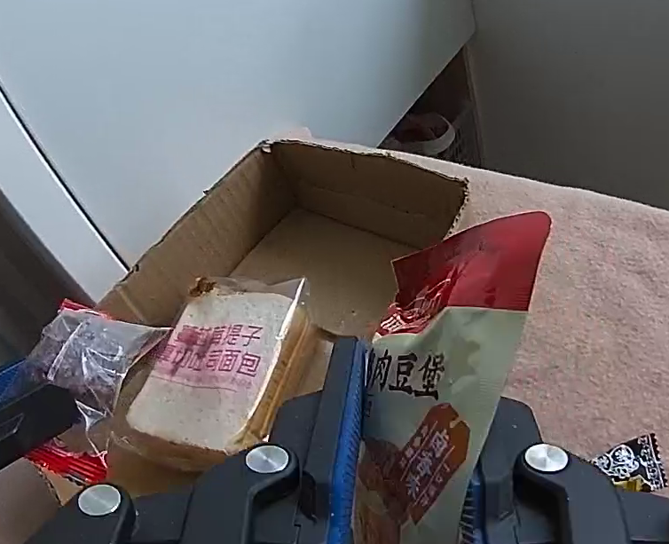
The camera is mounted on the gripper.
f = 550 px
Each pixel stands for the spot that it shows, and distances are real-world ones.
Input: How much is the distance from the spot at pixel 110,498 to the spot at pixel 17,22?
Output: The 3D distance between the spot at pixel 110,498 and the spot at pixel 17,22 comes to 33 cm.
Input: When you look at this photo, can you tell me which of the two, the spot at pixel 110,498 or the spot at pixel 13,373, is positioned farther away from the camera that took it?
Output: Of the two, the spot at pixel 110,498 and the spot at pixel 13,373, the farther is the spot at pixel 13,373.
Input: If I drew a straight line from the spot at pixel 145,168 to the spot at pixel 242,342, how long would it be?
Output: The distance of the spot at pixel 145,168 from the spot at pixel 242,342 is about 20 cm.
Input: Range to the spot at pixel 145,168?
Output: The scene depth at the spot at pixel 145,168 is 40 cm.
